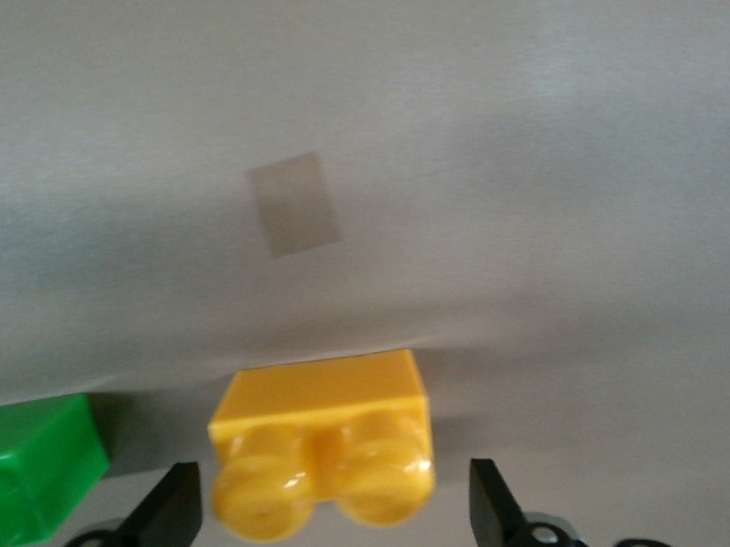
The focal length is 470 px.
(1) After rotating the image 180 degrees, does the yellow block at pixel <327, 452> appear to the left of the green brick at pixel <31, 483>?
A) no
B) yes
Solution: B)
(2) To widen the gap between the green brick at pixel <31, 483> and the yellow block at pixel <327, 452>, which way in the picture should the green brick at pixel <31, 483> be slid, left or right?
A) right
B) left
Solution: B)
